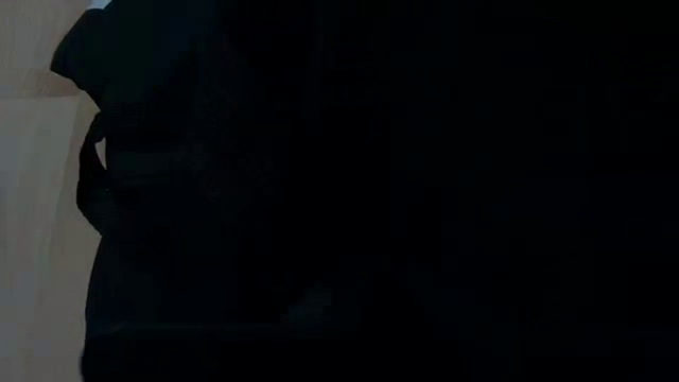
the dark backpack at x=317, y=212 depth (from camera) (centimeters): 12.0
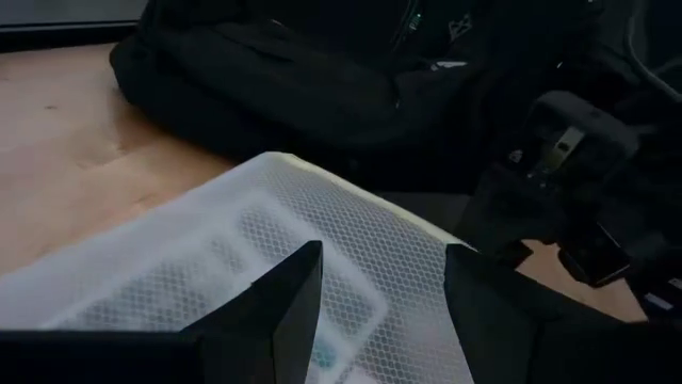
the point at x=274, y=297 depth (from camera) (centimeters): 6.8
